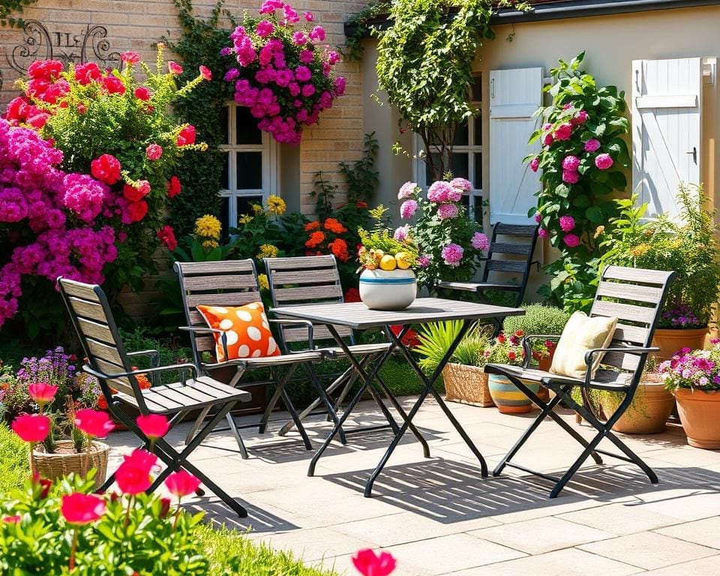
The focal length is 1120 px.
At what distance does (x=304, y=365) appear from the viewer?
6.76m

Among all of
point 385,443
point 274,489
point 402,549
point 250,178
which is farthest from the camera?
point 250,178

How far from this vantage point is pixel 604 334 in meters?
5.52

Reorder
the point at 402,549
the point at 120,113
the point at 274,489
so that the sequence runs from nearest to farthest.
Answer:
1. the point at 402,549
2. the point at 274,489
3. the point at 120,113

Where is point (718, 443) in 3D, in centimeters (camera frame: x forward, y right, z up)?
(611, 196, -85)

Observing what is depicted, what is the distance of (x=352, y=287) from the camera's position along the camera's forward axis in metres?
9.26

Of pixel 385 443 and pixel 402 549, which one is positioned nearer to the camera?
pixel 402 549

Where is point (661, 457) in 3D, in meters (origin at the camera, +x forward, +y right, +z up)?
(6.00, 1.62, -0.91)

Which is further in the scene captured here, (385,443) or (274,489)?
(385,443)

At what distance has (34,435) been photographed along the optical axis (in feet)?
8.52

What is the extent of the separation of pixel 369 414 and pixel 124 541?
4695 millimetres

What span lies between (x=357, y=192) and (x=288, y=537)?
19.0 feet

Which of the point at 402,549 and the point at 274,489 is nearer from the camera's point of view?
the point at 402,549

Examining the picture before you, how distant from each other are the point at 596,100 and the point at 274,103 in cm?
279

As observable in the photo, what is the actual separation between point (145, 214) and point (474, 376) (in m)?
2.53

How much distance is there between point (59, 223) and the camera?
23.5 feet

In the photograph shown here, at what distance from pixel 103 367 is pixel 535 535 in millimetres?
2035

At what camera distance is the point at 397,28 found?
30.2ft

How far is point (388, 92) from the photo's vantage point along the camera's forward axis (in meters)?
9.49

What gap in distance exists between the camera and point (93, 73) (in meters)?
7.78

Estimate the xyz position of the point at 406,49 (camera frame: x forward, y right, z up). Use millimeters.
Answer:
(9195, 380, 1967)

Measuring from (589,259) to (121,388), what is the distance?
13.8 ft

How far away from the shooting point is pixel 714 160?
7391mm
